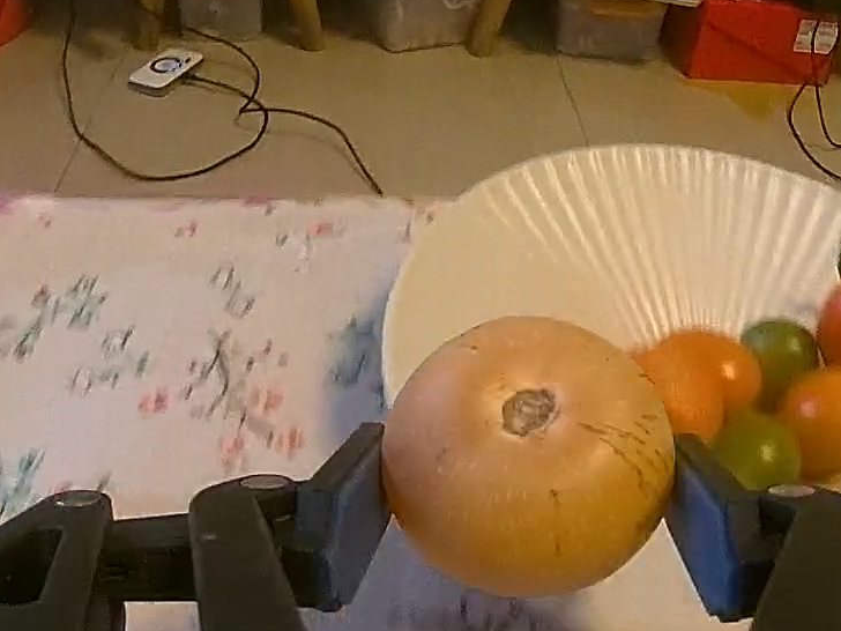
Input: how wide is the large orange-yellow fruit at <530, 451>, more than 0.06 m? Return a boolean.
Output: false
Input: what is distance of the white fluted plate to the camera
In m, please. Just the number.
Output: 0.305
